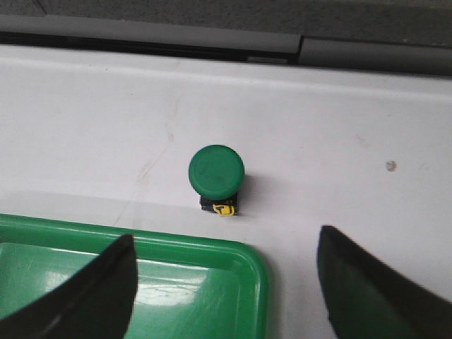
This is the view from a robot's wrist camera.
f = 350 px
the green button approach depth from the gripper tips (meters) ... 0.118
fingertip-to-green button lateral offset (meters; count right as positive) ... -0.009
